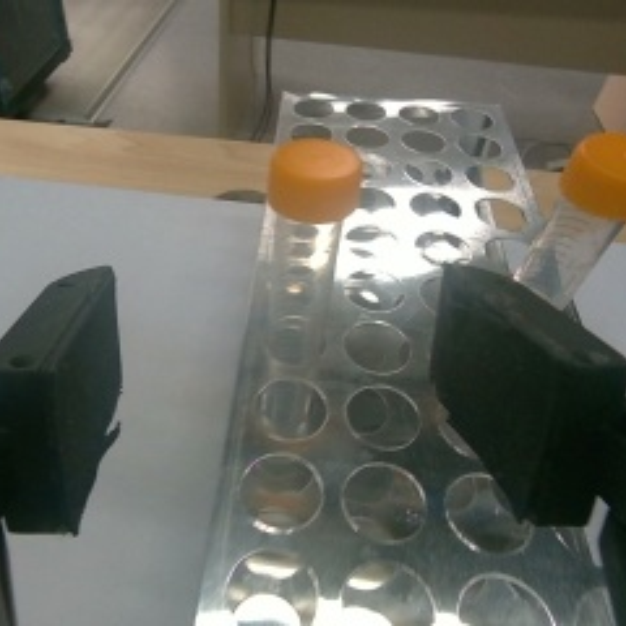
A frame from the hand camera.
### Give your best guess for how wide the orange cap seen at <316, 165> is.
1.9 cm

